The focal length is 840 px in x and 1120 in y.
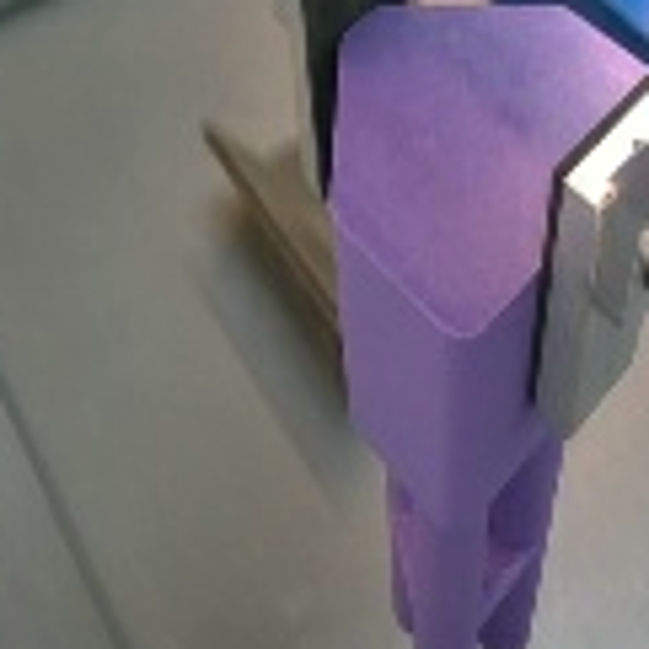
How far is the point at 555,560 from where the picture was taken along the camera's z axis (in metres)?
0.320

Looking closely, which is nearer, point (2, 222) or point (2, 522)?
point (2, 522)

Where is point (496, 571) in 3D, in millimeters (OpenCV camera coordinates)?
(43, 47, 204)

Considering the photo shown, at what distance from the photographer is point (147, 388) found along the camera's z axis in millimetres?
375

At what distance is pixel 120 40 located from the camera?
497 mm

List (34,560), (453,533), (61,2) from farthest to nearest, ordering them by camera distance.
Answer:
(61,2) → (34,560) → (453,533)

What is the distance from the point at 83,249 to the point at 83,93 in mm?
88

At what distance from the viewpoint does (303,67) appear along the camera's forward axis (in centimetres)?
14.5

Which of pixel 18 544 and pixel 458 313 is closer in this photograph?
pixel 458 313

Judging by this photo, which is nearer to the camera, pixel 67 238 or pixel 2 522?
pixel 2 522

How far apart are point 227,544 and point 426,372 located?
8.83 inches

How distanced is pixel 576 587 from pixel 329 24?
22.7cm

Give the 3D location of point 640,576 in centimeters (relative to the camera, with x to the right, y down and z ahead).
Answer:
(12.5, 7.4, 31.4)

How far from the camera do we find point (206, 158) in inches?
17.54

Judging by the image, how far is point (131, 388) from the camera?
1.233ft

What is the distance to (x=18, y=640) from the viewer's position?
282 mm

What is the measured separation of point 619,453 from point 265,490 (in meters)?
0.149

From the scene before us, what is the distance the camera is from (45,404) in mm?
375

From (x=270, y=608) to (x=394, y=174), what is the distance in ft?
0.716

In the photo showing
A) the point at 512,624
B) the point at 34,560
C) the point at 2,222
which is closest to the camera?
the point at 512,624

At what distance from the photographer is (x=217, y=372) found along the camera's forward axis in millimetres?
377

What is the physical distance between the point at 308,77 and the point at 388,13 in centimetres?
1.6

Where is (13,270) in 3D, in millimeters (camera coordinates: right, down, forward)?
(-145, -18, 415)
